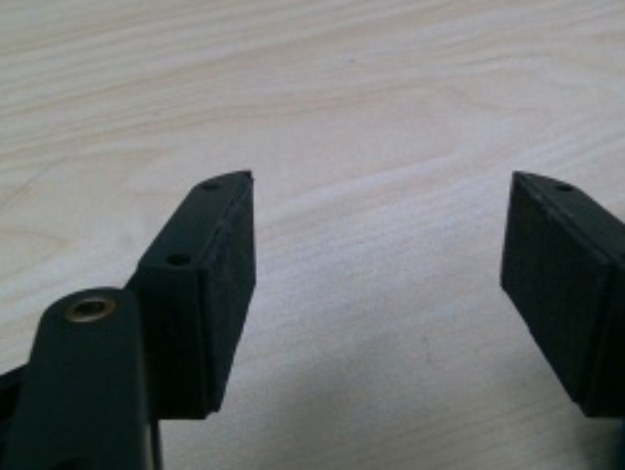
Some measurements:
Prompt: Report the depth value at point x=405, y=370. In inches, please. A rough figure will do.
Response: Depth: 5 inches.

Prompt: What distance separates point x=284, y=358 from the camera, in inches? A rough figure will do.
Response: Looks like 5 inches.

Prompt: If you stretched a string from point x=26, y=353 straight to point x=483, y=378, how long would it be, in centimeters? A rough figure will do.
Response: Straight line: 11 centimeters.

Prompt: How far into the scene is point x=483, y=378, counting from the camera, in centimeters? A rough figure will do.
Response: The camera is 13 centimeters from point x=483, y=378.

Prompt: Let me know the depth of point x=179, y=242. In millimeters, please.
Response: It's roughly 81 millimeters from the lens.

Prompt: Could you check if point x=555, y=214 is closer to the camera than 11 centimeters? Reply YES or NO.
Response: YES

